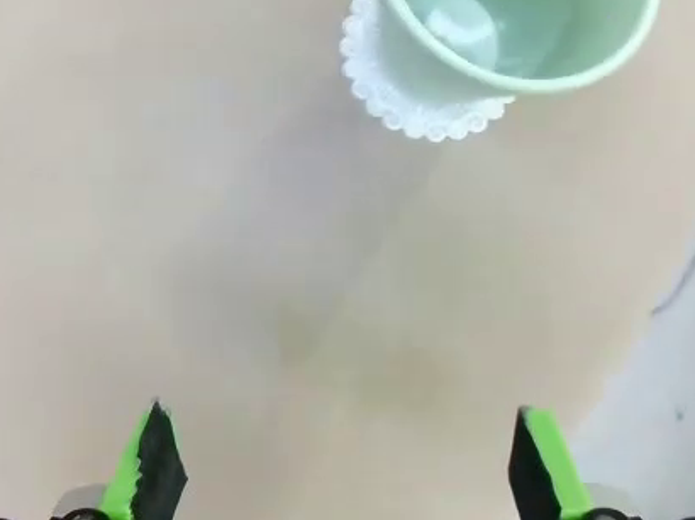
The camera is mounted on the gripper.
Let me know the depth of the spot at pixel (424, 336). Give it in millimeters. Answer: 334 millimeters
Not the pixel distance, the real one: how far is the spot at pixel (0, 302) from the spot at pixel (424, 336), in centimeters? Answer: 25.1 centimeters
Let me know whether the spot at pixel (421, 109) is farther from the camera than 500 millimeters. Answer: Nope
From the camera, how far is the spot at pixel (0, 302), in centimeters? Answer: 33.0 centimeters
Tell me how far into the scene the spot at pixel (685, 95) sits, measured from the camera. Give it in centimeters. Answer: 31.2 centimeters
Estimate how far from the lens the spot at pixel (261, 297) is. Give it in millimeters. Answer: 330 millimeters
